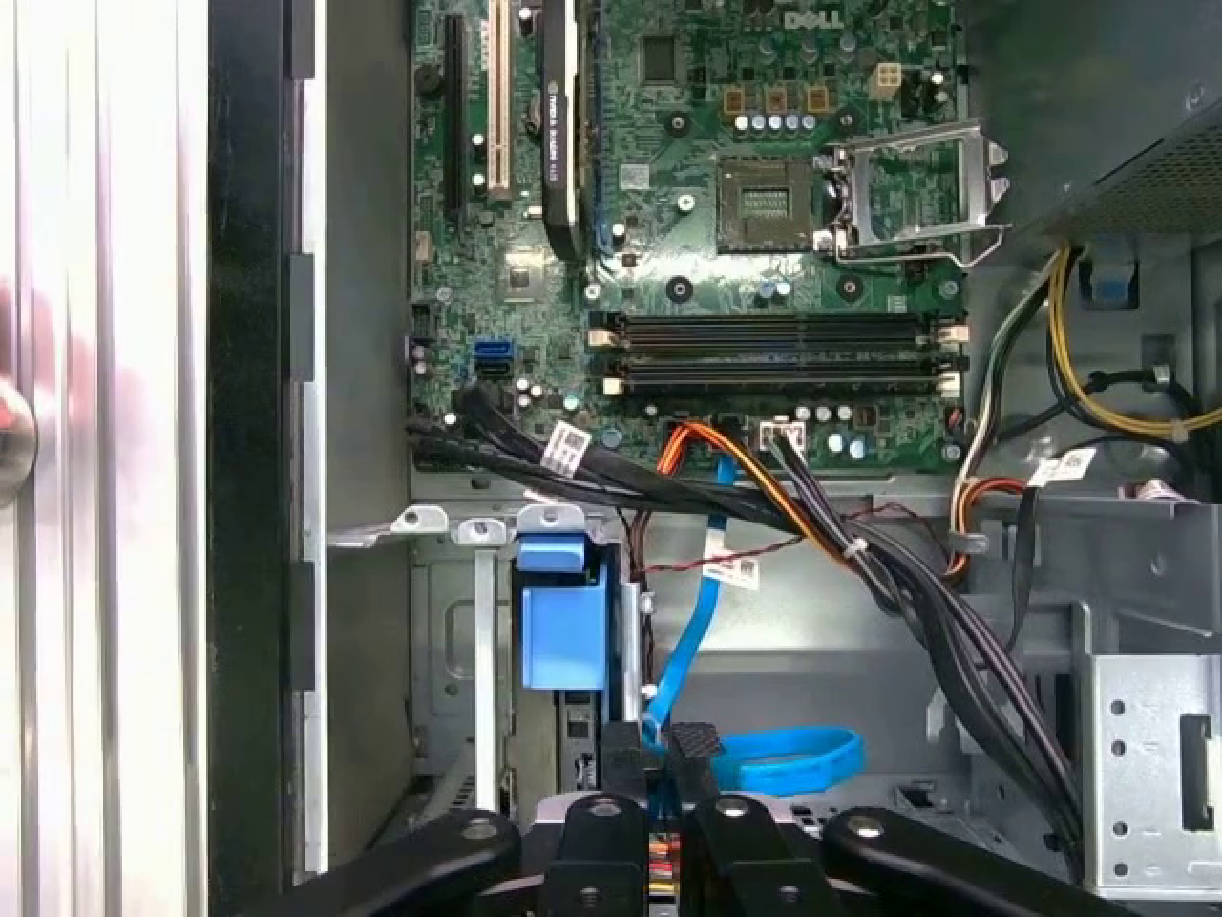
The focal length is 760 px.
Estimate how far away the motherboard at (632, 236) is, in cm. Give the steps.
True size ≈ 22.7 cm
Endpoints: (411, 236), (940, 236)
Apparent size = 940 − 411 = 529 px
Distance = focal length × true size ÷ apparent size = 760 × 22.7 ÷ 529 = 32.6 cm
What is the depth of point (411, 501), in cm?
34.7
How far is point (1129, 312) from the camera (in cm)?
34.1
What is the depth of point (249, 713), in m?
0.180
